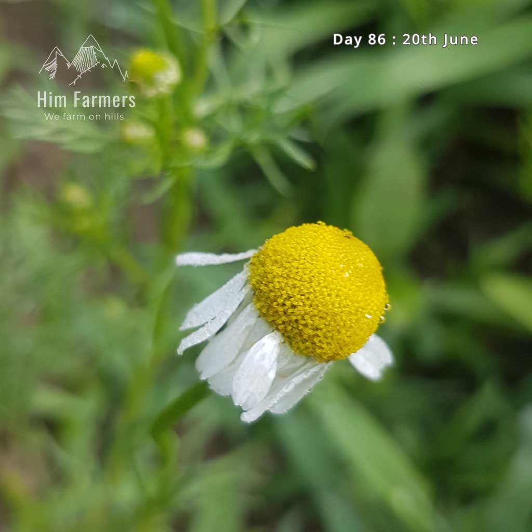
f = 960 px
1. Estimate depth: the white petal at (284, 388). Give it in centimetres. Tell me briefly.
6 centimetres, roughly.
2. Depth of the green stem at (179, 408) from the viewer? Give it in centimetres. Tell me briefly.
I'd estimate 6 centimetres.
